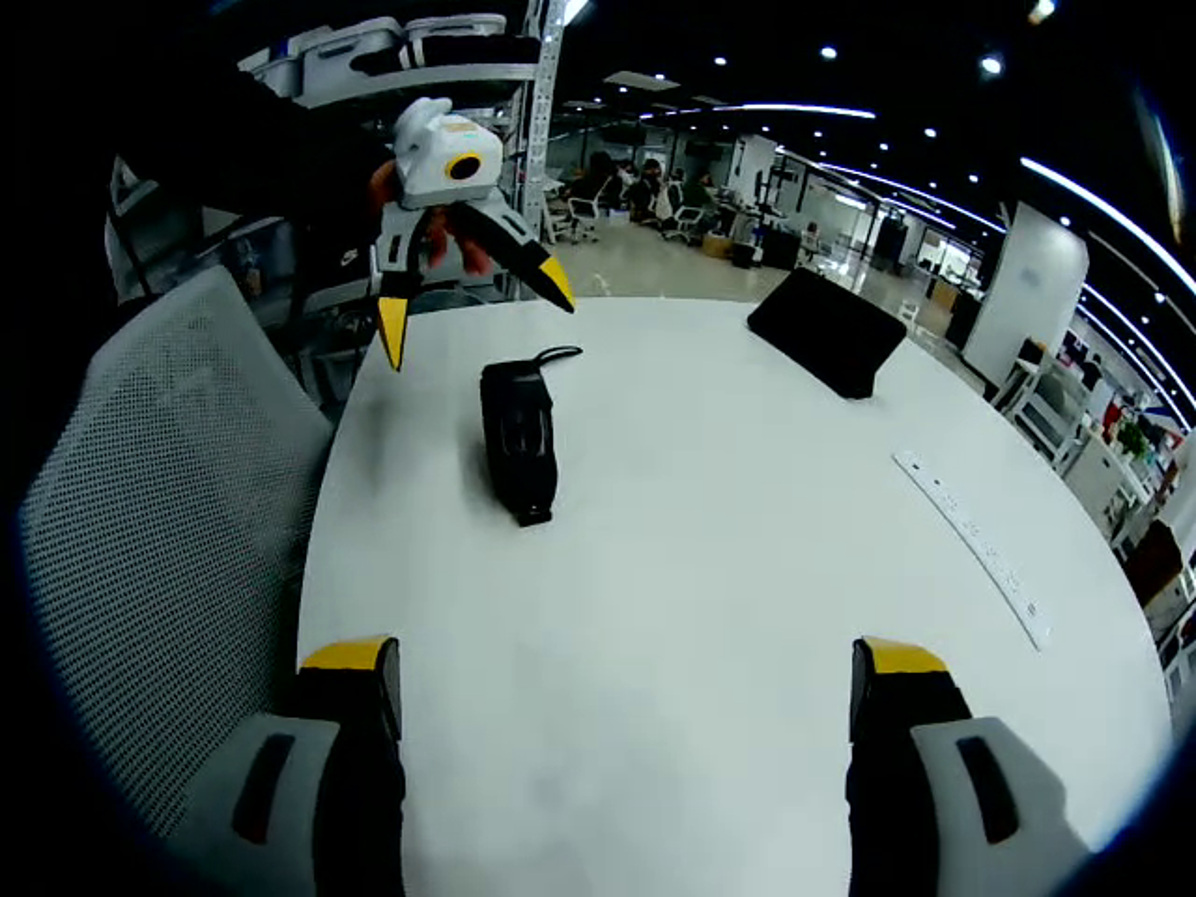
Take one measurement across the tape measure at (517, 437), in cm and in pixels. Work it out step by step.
Actual size: about 10.2 cm
Opposite edges: (506, 506), (531, 359)
Size in pixels = sqrt((531 - 506)^2 + (506 - 359)^2) = 149 px
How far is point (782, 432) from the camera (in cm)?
38.9
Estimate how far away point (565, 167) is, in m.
4.520
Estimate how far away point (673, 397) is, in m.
0.413
